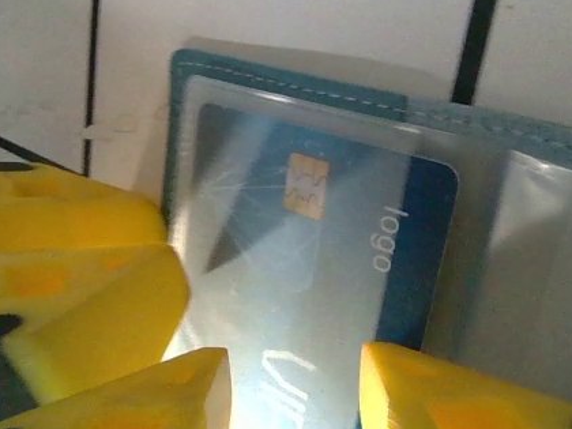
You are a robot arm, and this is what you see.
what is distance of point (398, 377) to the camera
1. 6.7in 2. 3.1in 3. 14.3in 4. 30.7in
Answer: 2
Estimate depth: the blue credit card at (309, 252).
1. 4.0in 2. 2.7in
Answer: 1
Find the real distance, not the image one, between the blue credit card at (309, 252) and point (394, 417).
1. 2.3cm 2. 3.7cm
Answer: 2
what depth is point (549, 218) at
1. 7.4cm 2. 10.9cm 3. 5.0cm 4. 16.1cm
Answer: 1
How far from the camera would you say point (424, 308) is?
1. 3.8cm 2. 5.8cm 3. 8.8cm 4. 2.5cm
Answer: 3
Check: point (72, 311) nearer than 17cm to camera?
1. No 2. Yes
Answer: 2
